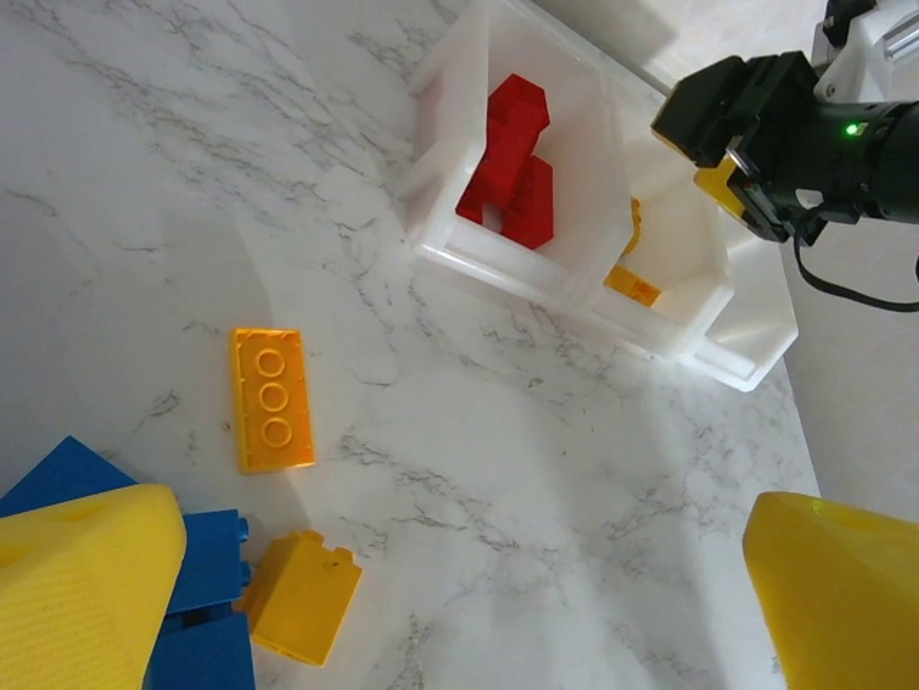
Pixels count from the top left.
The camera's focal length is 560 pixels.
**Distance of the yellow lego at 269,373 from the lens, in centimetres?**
25.3

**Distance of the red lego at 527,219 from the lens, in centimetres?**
37.8

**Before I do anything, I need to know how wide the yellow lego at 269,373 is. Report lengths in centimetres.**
3.2

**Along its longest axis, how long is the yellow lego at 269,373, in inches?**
2.5

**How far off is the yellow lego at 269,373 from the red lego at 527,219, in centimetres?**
20.6

